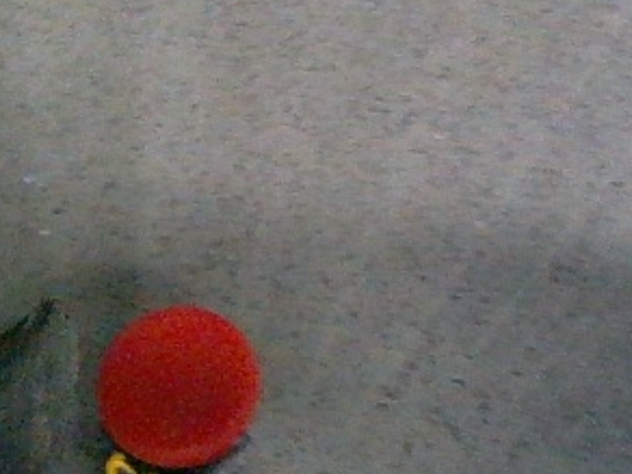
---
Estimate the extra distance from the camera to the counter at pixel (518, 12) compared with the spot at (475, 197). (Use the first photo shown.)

56 mm.

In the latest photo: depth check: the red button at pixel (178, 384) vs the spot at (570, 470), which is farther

The spot at (570, 470).

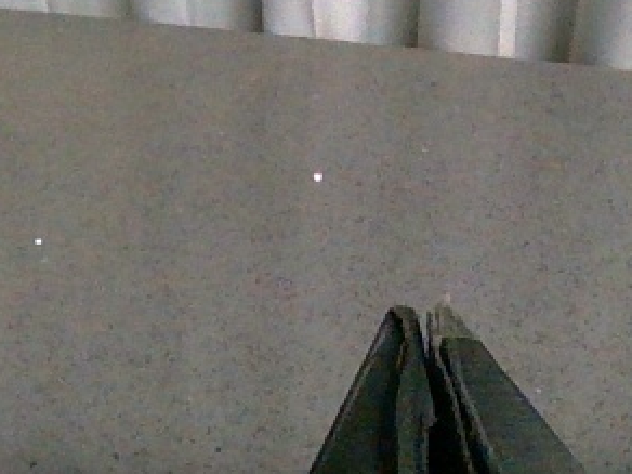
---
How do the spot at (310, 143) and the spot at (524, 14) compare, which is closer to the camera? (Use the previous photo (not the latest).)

The spot at (310, 143).

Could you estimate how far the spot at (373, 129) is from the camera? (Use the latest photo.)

610 mm.

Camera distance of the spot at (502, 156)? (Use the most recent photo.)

579 mm.

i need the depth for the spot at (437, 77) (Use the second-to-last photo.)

354 mm.

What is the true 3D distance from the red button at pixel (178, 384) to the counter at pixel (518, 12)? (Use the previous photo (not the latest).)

257 mm.

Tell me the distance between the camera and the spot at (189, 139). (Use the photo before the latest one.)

320 mm.

